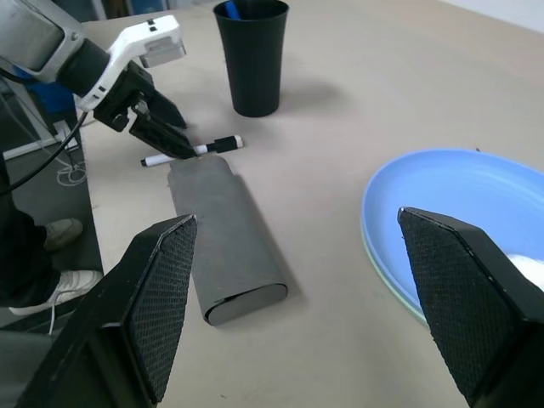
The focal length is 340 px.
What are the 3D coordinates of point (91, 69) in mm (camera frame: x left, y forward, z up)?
(158, 298, 122)

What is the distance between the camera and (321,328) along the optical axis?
230mm

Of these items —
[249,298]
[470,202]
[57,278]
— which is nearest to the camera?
[249,298]

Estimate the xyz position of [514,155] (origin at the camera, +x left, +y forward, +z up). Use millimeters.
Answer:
(-261, 348, 51)

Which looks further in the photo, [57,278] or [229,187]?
[57,278]

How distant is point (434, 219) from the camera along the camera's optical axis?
85 mm

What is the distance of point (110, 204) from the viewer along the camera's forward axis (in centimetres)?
32.6

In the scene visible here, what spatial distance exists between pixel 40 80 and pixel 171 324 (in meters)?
0.307

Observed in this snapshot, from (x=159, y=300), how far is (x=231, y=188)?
23.1 centimetres

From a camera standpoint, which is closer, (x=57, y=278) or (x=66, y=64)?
(x=66, y=64)

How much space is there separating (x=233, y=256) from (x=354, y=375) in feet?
0.366

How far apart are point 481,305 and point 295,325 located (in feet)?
0.593

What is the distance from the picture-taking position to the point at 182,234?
90 mm

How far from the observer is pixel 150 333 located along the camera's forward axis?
2.59 inches

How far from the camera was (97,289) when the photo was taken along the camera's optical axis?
63mm

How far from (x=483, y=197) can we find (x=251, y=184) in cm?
21.4

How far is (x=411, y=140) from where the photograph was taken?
0.374 metres

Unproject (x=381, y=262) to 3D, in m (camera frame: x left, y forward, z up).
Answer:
(-0.082, 0.240, -0.042)

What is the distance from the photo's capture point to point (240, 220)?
10.68 inches

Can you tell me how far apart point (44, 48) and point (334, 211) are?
0.922 feet

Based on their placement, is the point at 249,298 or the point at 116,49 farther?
the point at 116,49

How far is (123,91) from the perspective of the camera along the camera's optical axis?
1.060 ft

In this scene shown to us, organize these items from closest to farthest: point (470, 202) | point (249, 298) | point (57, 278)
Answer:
1. point (249, 298)
2. point (470, 202)
3. point (57, 278)
